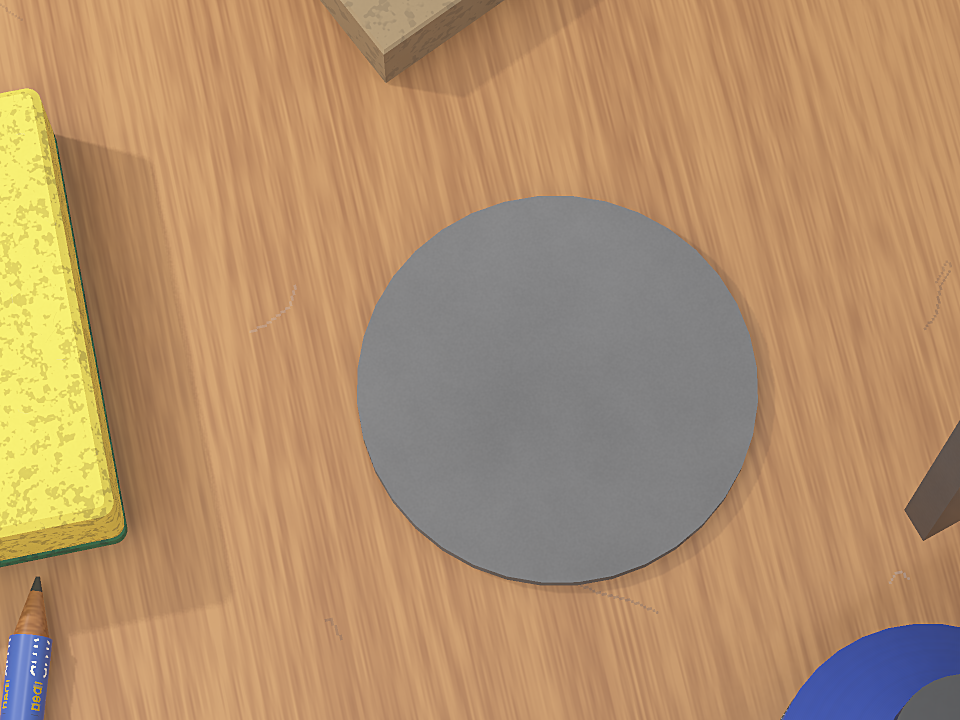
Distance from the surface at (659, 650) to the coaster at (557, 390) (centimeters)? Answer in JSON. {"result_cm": 7.0}
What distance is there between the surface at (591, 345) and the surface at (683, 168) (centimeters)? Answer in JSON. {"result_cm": 5.5}
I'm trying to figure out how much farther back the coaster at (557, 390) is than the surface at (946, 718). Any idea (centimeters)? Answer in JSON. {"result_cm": 17.2}
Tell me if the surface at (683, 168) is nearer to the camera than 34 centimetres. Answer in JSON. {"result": false}
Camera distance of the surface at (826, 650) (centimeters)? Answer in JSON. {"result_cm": 74.5}
